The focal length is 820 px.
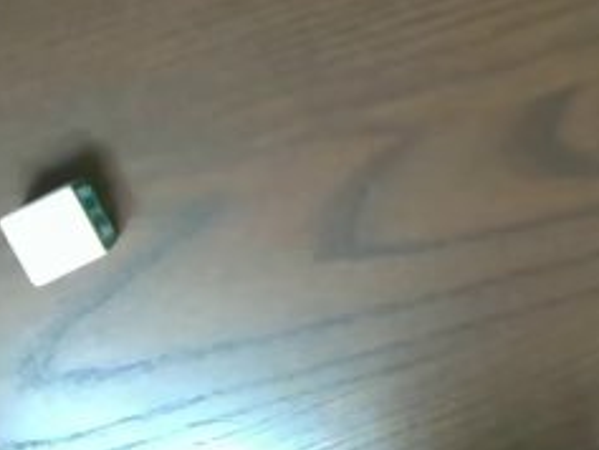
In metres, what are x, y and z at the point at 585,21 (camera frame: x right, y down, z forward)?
(0.123, -0.087, 0.341)

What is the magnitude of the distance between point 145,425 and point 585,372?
0.197 metres

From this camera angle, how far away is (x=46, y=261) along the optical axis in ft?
1.062

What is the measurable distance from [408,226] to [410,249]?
0.010 metres

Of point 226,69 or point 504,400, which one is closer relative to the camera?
point 226,69

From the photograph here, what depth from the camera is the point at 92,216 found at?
328 millimetres

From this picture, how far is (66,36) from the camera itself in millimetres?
339

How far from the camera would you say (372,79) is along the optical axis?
344 millimetres

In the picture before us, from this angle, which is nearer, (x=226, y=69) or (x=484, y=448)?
(x=226, y=69)

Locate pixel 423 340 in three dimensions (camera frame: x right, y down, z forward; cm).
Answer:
(5.6, 5.1, 36.2)

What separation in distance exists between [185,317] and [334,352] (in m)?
0.066

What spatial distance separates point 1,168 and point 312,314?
14.3 cm

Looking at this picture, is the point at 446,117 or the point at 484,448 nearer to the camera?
the point at 446,117

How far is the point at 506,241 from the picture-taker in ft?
1.166

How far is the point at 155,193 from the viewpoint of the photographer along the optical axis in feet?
1.148

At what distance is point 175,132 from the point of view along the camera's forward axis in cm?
34.6

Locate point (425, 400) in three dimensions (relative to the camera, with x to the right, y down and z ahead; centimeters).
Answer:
(5.7, 7.8, 36.6)

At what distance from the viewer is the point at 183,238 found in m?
0.353

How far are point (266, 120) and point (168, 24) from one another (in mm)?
56

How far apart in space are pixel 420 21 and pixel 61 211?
163 mm

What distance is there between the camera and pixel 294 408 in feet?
1.200
